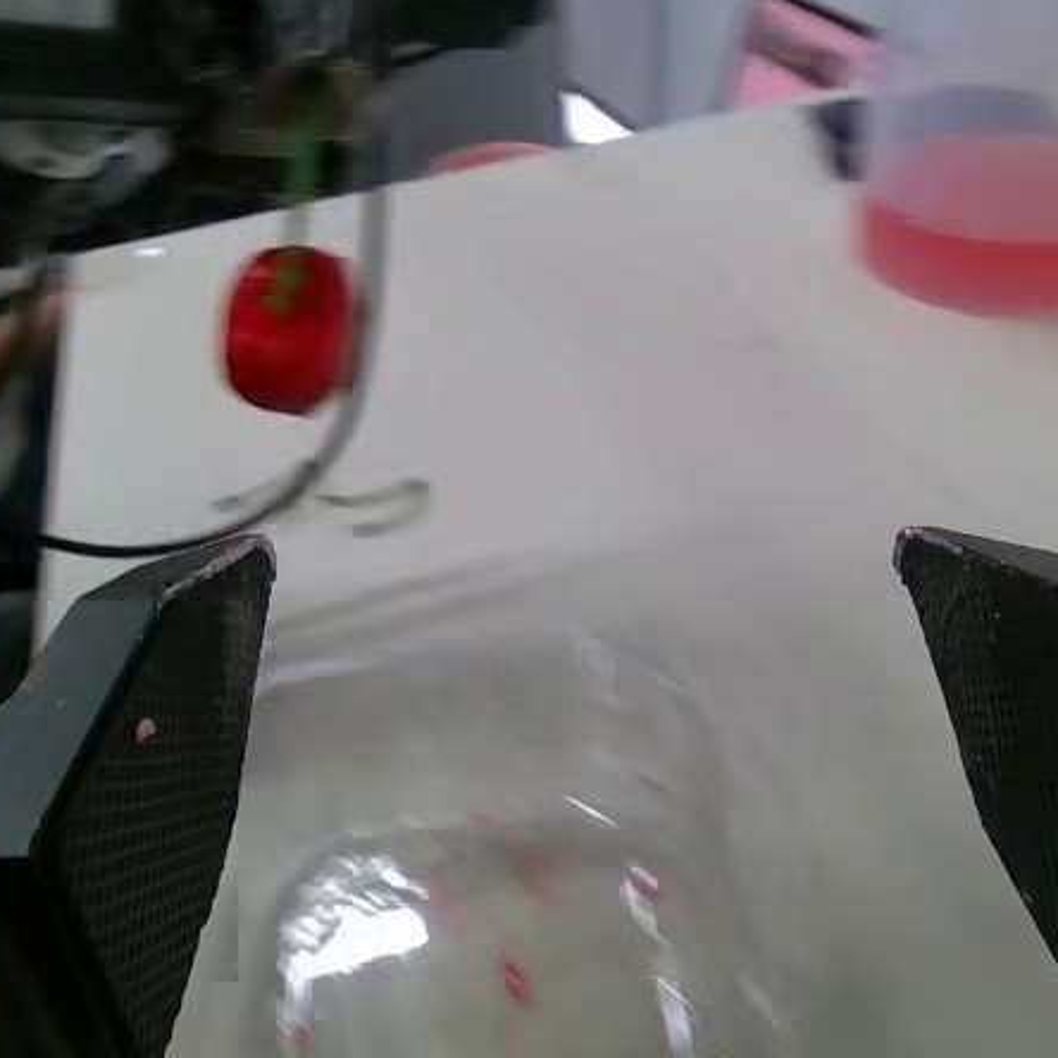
(1) what is distance of the red cherry at (291, 325) to the camera
Solution: 164 mm
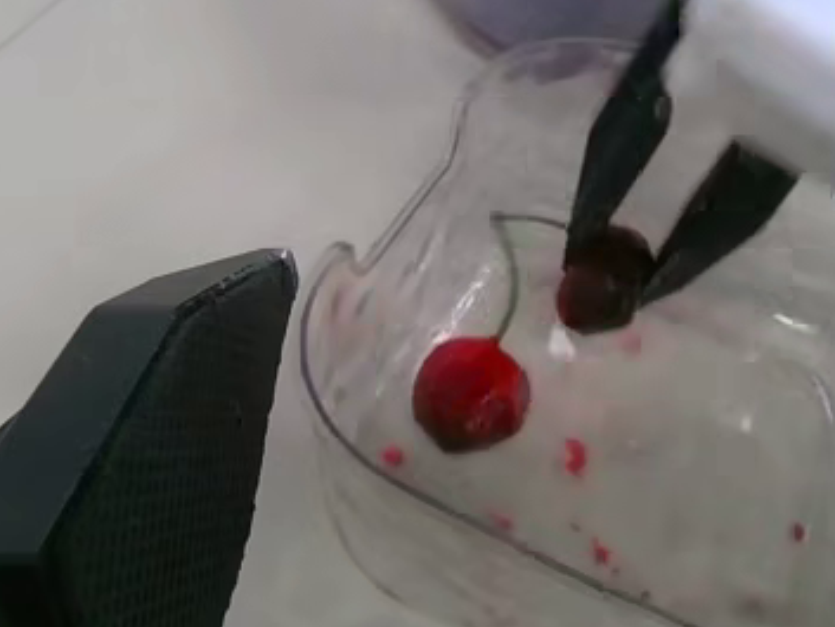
(2) what is distance of the brighter cherry at (471, 393) to the camera
Solution: 248 mm
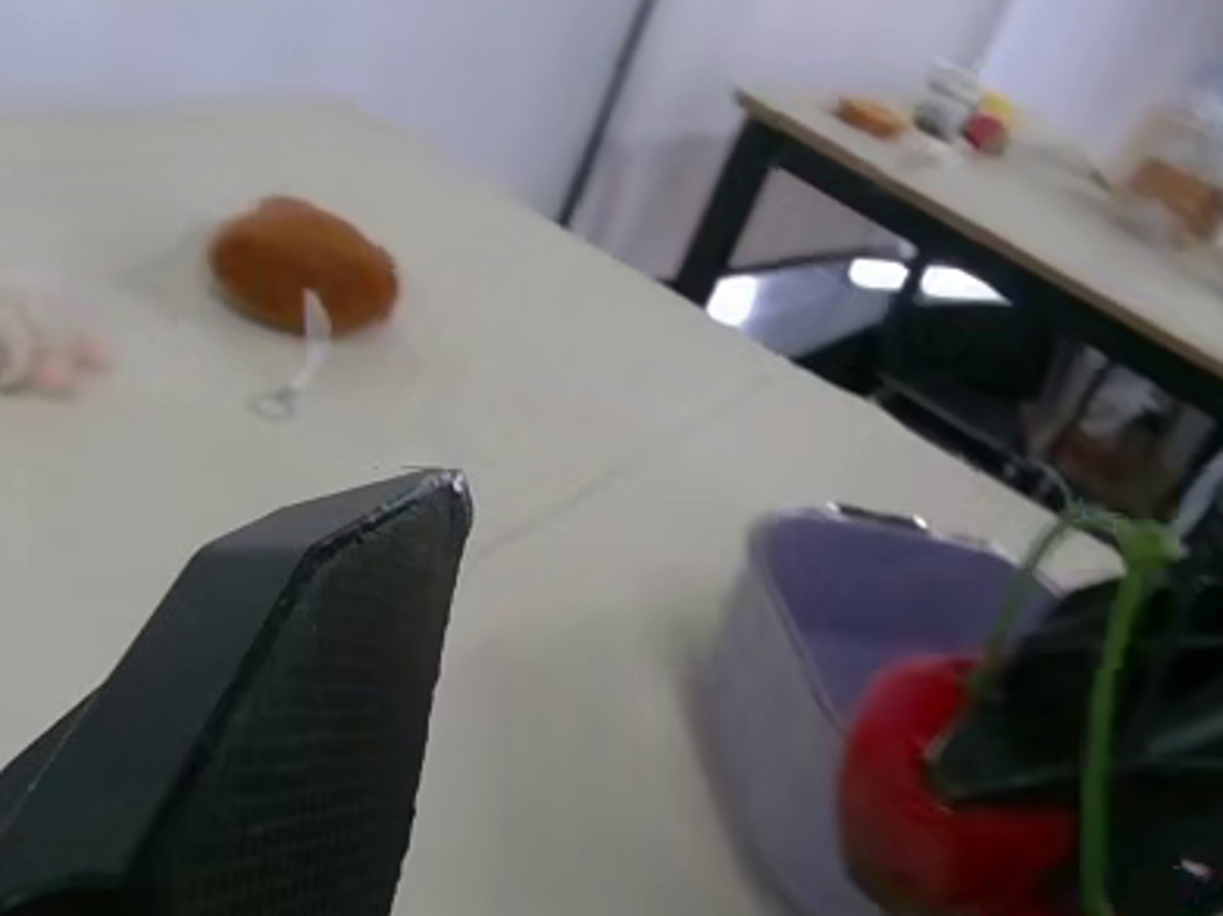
(3) what is distance of the brown toy at (283, 248) to the camera
Solution: 545 mm
